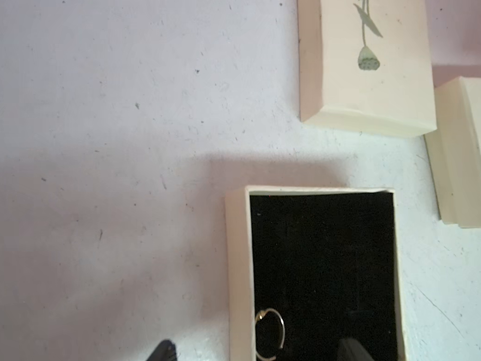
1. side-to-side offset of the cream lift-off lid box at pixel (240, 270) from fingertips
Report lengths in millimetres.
Left 8 mm
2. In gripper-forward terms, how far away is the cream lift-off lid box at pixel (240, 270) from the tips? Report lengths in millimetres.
Approx. 47 mm
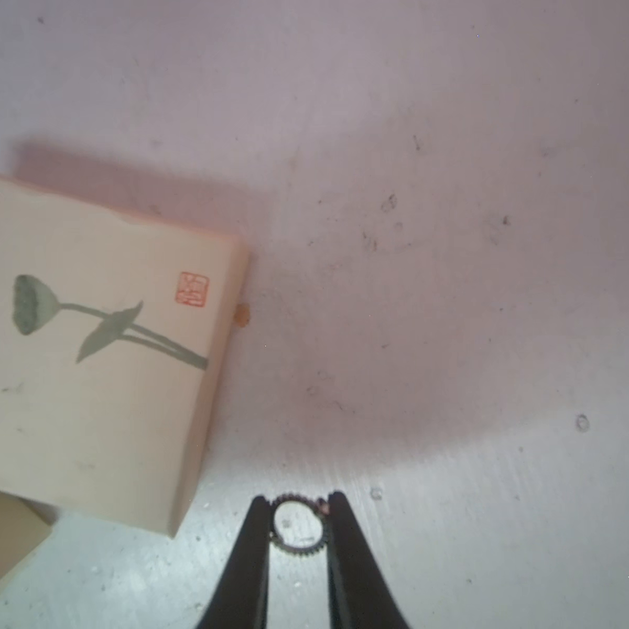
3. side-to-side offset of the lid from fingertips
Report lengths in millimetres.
Left 71 mm
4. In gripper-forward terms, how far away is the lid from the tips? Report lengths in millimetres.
Approx. 27 mm
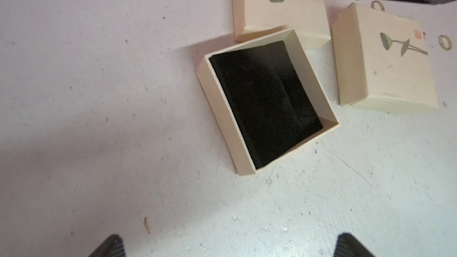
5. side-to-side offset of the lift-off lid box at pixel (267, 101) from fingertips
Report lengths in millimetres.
Right 29 mm
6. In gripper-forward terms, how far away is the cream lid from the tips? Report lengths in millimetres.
Approx. 166 mm
